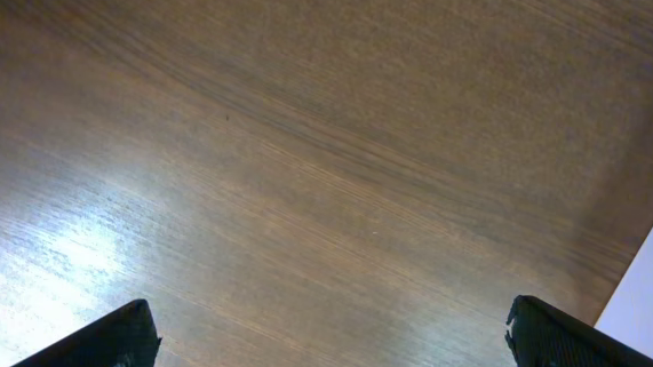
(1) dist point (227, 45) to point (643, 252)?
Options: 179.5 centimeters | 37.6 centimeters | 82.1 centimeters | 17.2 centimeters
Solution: 37.6 centimeters
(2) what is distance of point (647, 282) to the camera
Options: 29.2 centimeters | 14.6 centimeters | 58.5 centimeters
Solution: 29.2 centimeters
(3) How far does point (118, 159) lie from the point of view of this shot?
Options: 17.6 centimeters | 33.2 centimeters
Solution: 33.2 centimeters
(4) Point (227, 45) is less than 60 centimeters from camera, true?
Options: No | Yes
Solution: Yes
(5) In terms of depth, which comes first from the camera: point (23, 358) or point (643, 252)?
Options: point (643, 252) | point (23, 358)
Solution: point (643, 252)
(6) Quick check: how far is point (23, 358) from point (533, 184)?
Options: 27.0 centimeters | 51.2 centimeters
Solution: 51.2 centimeters
